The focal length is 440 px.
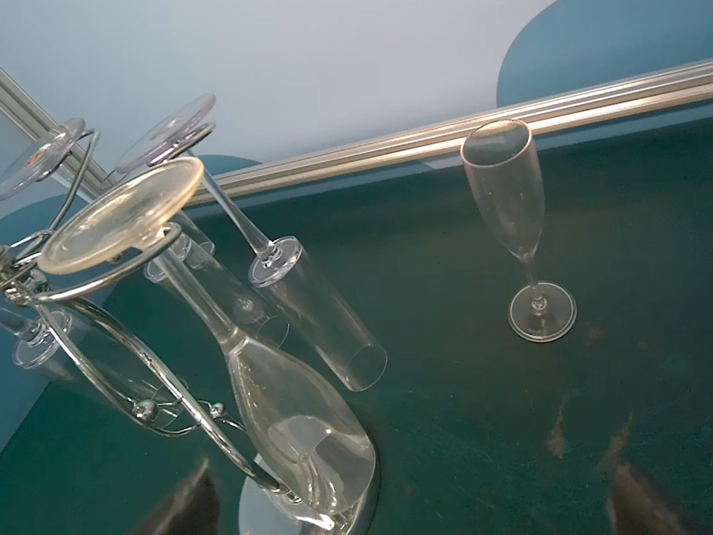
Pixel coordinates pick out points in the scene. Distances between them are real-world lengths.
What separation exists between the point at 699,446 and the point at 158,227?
0.393m

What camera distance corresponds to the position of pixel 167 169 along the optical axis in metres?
0.225

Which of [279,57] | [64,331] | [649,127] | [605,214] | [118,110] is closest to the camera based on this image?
[64,331]

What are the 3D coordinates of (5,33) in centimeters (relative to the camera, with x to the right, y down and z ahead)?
(-53.6, -34.1, 72.2)

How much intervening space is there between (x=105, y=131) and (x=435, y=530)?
810 millimetres

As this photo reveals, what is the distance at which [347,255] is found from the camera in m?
0.643

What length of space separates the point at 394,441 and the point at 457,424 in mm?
65

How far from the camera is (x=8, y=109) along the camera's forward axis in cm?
81.0

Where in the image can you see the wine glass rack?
[310,529]

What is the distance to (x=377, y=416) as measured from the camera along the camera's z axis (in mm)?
467

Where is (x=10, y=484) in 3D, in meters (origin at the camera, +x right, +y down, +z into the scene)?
(-0.464, 0.272, 0.679)

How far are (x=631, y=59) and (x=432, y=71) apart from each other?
0.796 ft

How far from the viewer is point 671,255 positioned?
41.2cm

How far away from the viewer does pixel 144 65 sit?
0.691 metres

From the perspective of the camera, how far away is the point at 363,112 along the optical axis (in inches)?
25.39

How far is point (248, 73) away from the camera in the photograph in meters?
0.648

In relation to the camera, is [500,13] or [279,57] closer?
[500,13]

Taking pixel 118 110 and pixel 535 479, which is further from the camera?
pixel 118 110
